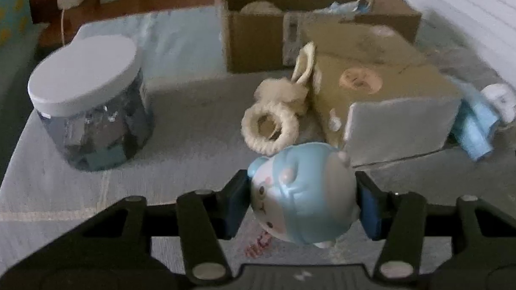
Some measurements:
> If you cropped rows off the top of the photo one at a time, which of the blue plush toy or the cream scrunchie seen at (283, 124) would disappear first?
the cream scrunchie
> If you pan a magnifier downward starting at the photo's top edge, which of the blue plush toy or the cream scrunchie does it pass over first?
the cream scrunchie
